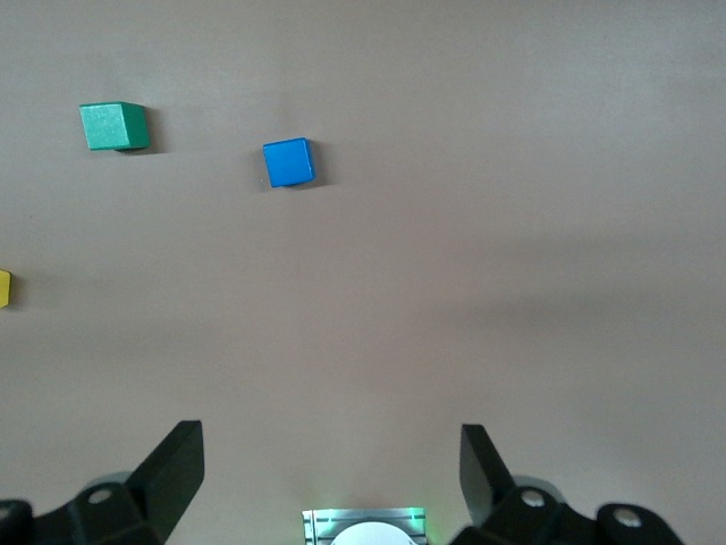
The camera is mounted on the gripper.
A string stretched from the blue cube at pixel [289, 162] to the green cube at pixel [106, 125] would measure 20.7 cm.
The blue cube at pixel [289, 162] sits 50.4 cm from the camera.
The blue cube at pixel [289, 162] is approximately 5.1 cm in width.
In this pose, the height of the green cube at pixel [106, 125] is 5.0 cm.
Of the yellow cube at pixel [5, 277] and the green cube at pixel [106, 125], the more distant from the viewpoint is the yellow cube.
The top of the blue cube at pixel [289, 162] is 4.6 cm above the work surface.
